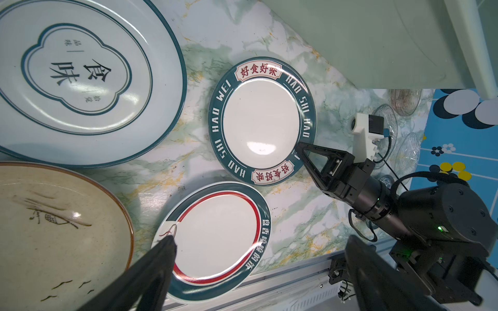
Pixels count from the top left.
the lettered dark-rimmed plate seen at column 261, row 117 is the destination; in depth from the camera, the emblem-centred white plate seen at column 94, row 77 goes farther
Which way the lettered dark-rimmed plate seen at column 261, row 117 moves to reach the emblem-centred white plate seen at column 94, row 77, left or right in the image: left.
